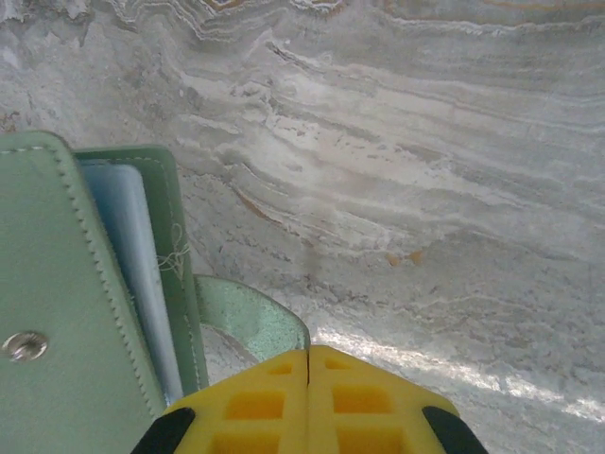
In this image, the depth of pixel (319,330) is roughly 0.137 metres.
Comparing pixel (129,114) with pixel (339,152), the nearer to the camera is pixel (339,152).
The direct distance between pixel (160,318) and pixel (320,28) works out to 0.105 metres.
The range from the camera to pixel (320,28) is 0.124 metres.
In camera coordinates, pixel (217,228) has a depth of 0.154 metres.
